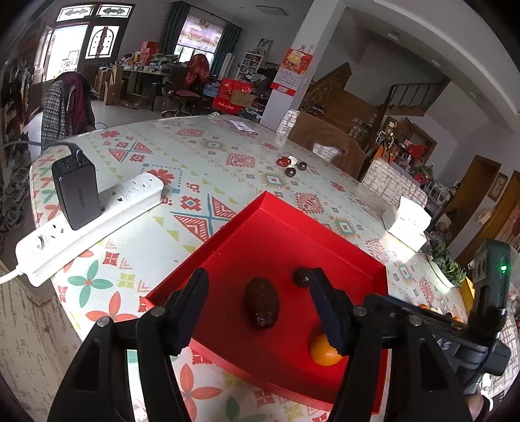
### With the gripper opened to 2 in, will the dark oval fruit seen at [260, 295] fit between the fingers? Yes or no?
yes

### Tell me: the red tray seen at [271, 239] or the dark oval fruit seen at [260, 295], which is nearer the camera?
The dark oval fruit.

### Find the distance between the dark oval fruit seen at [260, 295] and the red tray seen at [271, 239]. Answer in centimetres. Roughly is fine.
Straight line: 11 cm.

